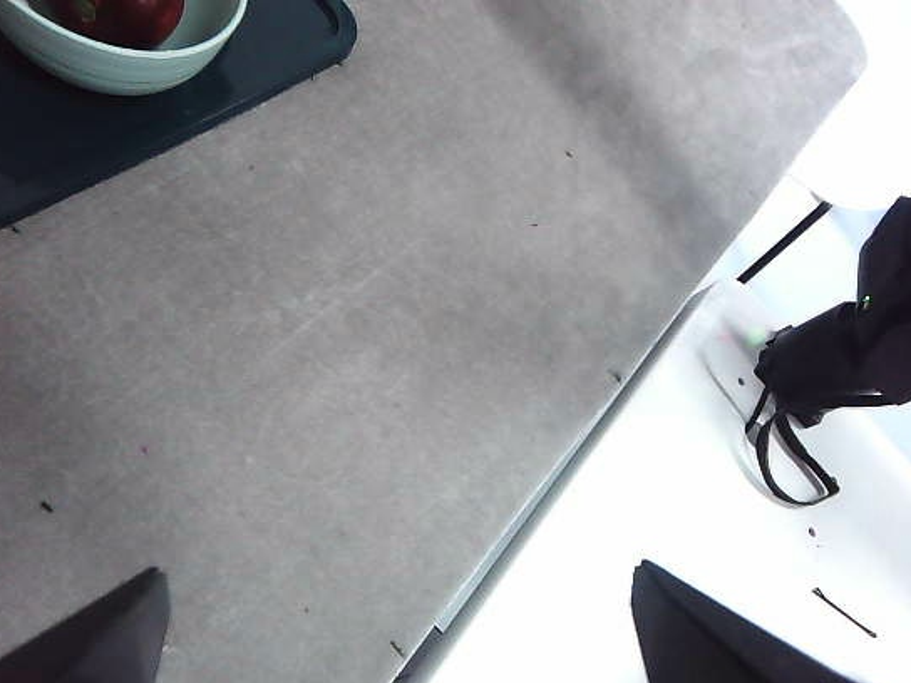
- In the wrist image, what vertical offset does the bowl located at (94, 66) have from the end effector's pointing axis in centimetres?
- Up 9.1 cm.
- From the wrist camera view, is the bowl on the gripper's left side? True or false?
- True.
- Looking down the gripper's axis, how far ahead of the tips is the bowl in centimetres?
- 24.2 cm.
